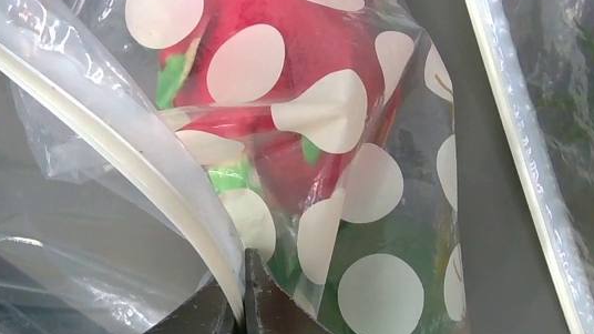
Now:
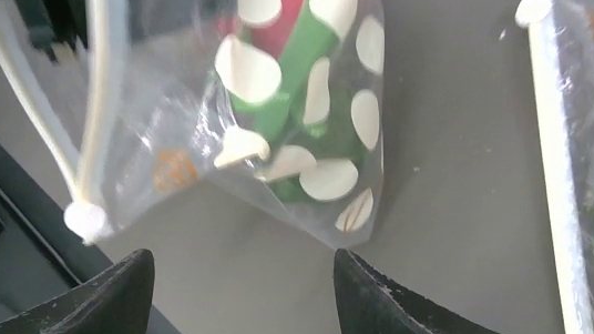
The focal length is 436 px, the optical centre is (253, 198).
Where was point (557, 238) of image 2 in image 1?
[513, 146]
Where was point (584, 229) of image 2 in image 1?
[542, 129]
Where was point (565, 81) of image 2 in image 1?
out of view
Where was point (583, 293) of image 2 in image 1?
[552, 206]
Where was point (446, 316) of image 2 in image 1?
on the gripper
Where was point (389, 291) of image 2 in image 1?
on the gripper
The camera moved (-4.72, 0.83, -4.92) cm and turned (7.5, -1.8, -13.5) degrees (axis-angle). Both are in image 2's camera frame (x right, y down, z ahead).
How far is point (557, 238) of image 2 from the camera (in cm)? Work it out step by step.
Same point in image 1: (513, 146)
Lens distortion: small
Corrected for the turn = (513, 146) rotated by (-7.5, 1.8, 13.5) degrees = (531, 267)
Parallax in y = 267 - 238 = 29 px
Pixels from centre = 267 - 198 = 69 px
Depth = (focal length * move down - pixels from centre * move ahead) / parallax = (436 * 0.83 - 69 * (-4.92)) / 29 = (361.88 - (-339.48)) / 29 = 701.36 / 29 = 24.2 cm
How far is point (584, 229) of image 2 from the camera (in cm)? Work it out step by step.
Same point in image 1: (542, 129)
Lens distortion: small
Corrected for the turn = (542, 129) rotated by (-7.5, 1.8, 13.5) degrees = (563, 257)
Parallax in y = 257 - 229 = 28 px
Pixels from centre = 257 - 198 = 59 px
Depth = (focal length * move down - pixels from centre * move ahead) / parallax = (436 * 0.83 - 59 * (-4.92)) / 28 = (361.88 - (-290.28)) / 28 = 652.16 / 28 = 23.3 cm
